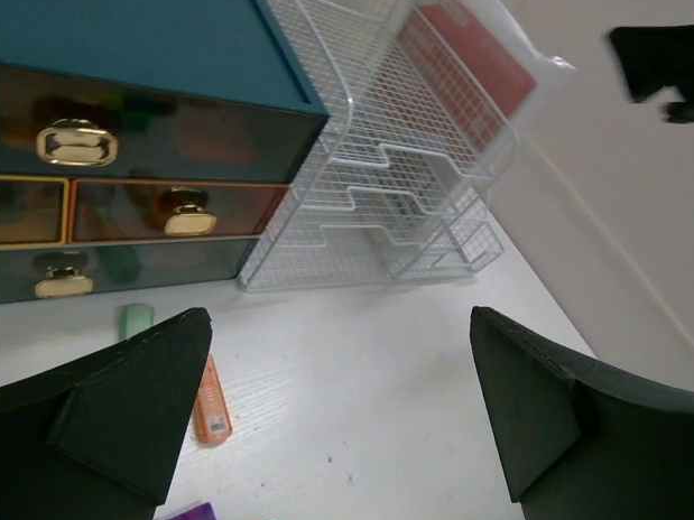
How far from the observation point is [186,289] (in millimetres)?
452

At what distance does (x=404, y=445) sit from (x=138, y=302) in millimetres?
310

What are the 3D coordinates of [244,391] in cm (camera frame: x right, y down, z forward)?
(-9.8, 12.6, 41.9)

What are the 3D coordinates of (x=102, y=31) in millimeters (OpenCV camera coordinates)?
(-145, -135, 262)

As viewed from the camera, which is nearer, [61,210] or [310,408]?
[61,210]

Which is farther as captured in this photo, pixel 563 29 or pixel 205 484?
pixel 563 29

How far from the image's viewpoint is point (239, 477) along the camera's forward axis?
1.218ft

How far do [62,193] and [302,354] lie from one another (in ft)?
0.898

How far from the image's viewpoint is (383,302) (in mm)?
584

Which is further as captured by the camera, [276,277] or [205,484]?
[276,277]

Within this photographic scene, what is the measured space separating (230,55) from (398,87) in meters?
0.345

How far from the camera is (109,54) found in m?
0.254

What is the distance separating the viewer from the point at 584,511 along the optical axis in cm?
7.6

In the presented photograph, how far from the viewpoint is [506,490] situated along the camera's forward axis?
49.9 cm

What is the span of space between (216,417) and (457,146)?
40.3 cm

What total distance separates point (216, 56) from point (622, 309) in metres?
0.732

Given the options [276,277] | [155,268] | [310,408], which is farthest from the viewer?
[276,277]

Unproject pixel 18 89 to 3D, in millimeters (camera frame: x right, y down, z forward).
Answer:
(-167, -87, 225)

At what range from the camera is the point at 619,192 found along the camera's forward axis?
0.709 meters

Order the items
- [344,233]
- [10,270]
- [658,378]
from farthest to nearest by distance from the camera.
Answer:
[658,378] → [344,233] → [10,270]

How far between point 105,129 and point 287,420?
295 millimetres

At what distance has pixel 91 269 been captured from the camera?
0.368 m

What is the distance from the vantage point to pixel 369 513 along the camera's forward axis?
0.406 metres
